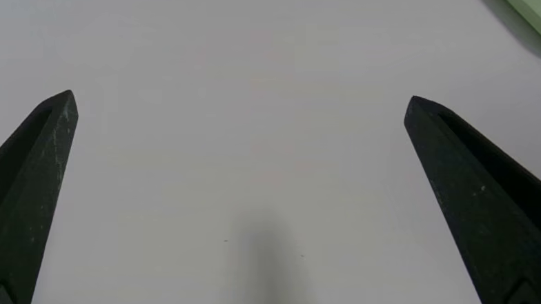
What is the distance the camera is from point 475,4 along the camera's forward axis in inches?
12.25

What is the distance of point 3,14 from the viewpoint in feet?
1.07

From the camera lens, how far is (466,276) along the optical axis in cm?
18.8

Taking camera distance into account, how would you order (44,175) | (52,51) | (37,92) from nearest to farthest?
(44,175) < (37,92) < (52,51)

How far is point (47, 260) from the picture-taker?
18.9 cm

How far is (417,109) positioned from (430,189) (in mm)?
100

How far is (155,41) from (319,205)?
16.6 centimetres

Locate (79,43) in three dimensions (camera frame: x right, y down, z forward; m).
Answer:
(-0.136, -0.077, 0.297)

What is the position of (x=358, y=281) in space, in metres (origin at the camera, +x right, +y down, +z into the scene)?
(0.034, 0.051, 0.186)

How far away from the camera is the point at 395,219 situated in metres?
0.20

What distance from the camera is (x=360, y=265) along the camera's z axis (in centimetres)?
19.0

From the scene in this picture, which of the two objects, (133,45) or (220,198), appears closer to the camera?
(220,198)

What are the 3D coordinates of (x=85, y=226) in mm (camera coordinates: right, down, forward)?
(-87, 35, 201)

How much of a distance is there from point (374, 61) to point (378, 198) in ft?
0.32

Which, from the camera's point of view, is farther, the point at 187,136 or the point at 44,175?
the point at 187,136

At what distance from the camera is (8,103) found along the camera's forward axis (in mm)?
256

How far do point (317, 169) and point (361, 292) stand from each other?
0.06m

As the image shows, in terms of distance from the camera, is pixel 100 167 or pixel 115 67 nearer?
pixel 100 167

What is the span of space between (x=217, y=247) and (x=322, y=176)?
61mm

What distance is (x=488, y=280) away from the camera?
9.8 centimetres

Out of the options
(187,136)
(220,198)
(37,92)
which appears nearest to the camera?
(220,198)

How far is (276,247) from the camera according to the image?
0.20 meters
